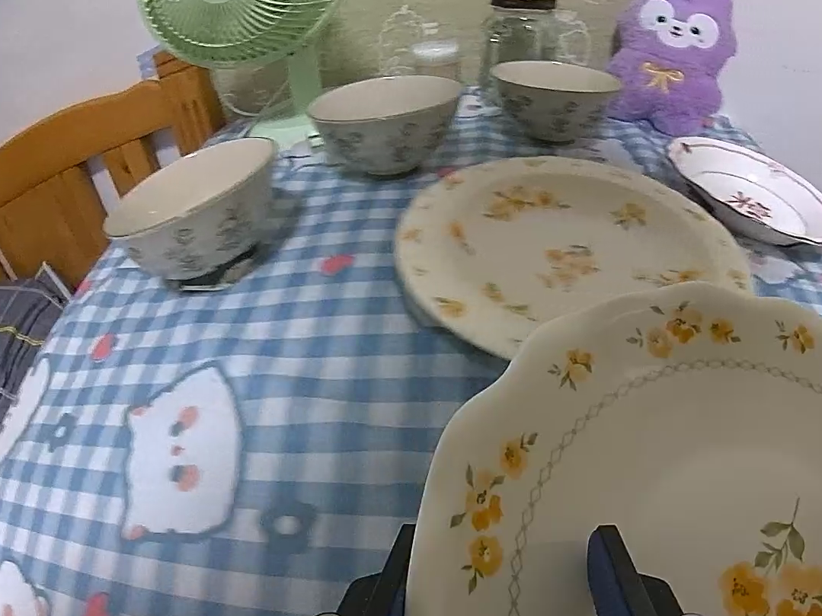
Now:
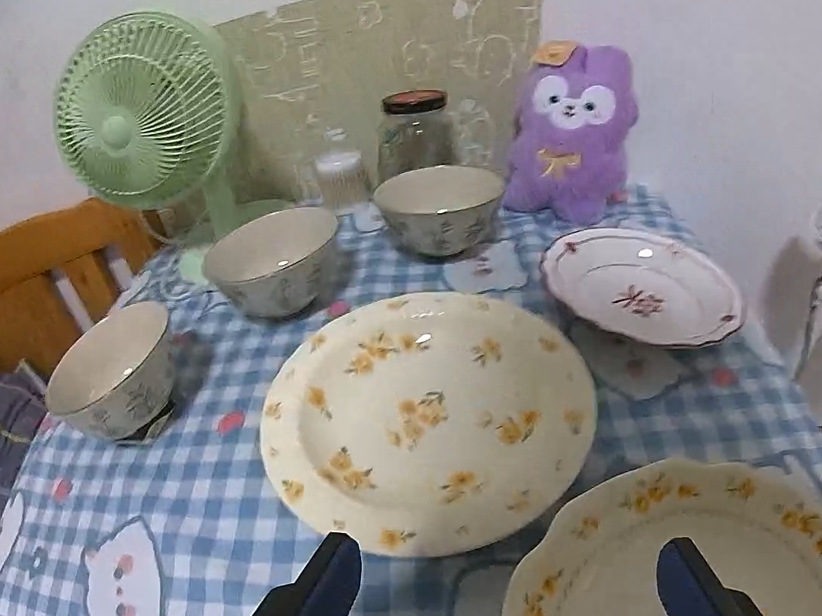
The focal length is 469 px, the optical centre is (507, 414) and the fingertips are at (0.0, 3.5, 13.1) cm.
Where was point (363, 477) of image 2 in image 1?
[519, 311]
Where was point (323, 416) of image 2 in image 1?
[465, 250]
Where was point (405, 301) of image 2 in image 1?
[542, 161]
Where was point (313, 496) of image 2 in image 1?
[479, 313]
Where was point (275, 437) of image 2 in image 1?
[418, 258]
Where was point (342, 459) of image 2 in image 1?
[493, 292]
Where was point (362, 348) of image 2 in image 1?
[499, 196]
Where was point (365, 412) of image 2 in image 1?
[509, 254]
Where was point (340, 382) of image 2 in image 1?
[479, 224]
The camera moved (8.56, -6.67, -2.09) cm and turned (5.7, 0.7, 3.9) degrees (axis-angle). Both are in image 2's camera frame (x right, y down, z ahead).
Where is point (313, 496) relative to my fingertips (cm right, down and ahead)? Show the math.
In image 1: (479, 313)
Lens distortion: too large to triangulate
Estimated depth ≈ 23.2 cm
Right of the camera ≈ -10.3 cm
Down from the camera ≈ 4.3 cm
From the fingertips = (right, down, depth) − fingertips = (-10.3, 4.3, 23.2) − (0.0, 3.5, 13.1) = (-10.3, 0.8, 10.1) cm
Between the fingers? no
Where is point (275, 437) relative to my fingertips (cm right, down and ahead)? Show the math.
In image 1: (418, 258)
Lens distortion: too large to triangulate
Estimated depth ≈ 25.4 cm
Right of the camera ≈ -13.8 cm
Down from the camera ≈ 1.3 cm
From the fingertips = (right, down, depth) − fingertips = (-13.8, 1.3, 25.4) − (0.0, 3.5, 13.1) = (-13.8, -2.2, 12.3) cm
Between the fingers? no
